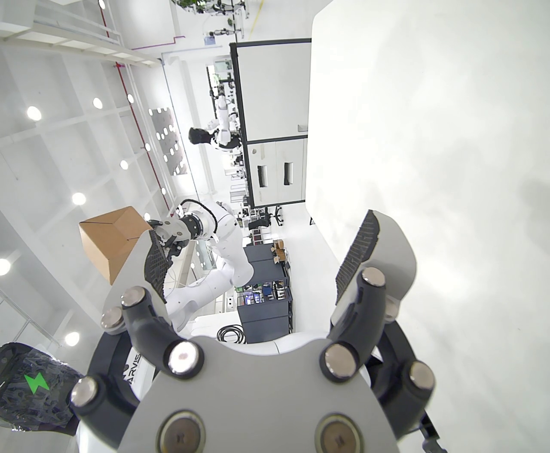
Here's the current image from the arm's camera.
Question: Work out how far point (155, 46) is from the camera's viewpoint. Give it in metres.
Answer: 4.556

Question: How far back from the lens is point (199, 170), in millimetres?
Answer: 5957

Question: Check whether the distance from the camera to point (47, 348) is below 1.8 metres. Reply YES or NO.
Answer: NO

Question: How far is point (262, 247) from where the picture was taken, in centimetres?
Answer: 426.1

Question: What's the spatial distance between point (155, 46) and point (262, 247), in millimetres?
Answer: 5240

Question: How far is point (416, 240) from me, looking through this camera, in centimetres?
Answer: 29.2

